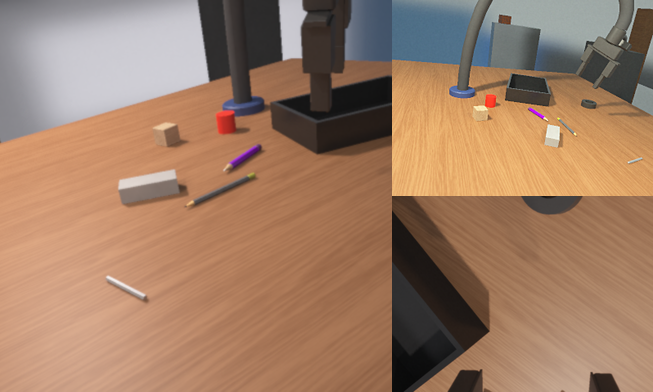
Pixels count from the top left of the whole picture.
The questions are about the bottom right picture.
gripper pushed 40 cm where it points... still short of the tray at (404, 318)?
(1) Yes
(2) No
2
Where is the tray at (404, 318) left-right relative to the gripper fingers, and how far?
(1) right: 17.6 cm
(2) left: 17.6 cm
2
